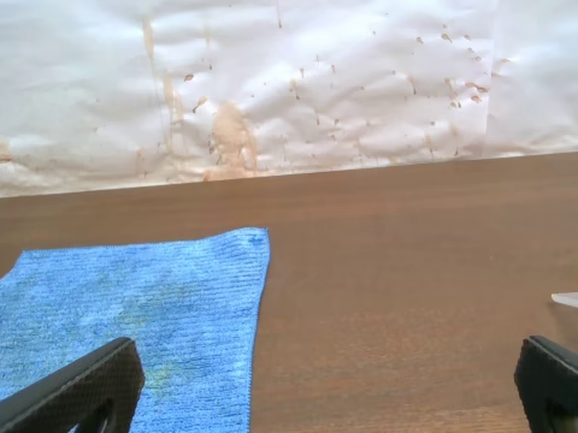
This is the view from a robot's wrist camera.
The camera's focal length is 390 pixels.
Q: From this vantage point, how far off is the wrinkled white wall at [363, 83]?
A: 0.558 metres.
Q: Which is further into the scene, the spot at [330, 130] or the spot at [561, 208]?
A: The spot at [330, 130].
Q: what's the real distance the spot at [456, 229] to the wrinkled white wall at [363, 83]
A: 0.256 metres.
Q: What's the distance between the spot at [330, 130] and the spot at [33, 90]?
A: 0.435 metres.
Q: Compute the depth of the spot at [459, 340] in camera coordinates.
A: 0.297 metres.
